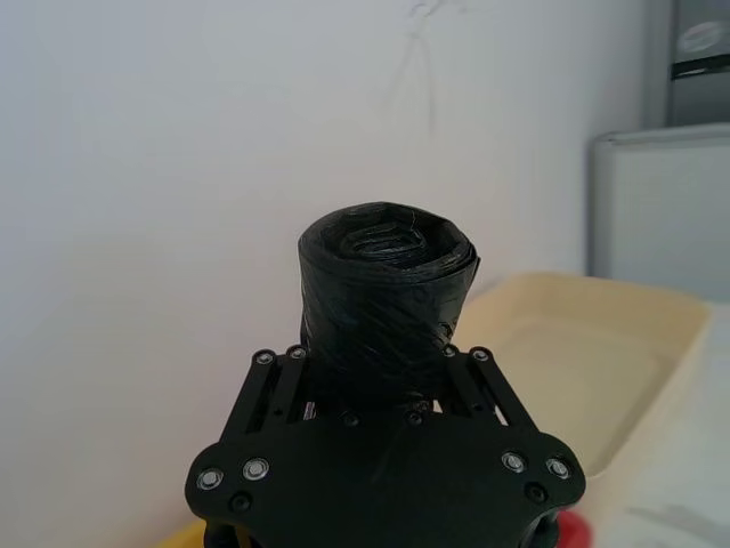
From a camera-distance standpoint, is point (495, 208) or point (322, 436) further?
point (495, 208)

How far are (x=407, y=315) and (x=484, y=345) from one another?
54.4 cm

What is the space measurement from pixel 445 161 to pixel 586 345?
0.312 metres

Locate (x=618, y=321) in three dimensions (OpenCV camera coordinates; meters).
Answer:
(0.341, 0.057, 0.603)

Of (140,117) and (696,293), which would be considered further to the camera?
(696,293)

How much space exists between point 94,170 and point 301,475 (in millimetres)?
316

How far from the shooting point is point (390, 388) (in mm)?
132

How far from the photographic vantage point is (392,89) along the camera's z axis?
1.642 feet

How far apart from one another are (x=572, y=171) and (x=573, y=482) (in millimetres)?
834

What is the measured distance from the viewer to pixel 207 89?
1.205ft

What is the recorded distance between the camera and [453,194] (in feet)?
1.975

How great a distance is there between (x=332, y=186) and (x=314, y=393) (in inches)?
13.86

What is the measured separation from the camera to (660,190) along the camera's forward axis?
78.1 centimetres

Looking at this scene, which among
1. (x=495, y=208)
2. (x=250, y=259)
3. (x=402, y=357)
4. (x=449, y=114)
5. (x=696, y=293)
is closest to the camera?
(x=402, y=357)

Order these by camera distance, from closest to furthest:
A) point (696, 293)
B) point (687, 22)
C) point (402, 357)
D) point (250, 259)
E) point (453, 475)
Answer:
point (453, 475), point (402, 357), point (250, 259), point (696, 293), point (687, 22)

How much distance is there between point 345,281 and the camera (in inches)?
4.62

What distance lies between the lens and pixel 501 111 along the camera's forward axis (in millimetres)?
644

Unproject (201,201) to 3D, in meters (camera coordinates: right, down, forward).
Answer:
(-0.140, -0.066, 0.382)

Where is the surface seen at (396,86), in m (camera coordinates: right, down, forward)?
(0.034, -0.217, 0.504)

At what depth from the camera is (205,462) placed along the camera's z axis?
102 millimetres

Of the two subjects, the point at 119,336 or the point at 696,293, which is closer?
the point at 119,336

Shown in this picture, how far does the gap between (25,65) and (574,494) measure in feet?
1.236

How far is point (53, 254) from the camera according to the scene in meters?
0.317
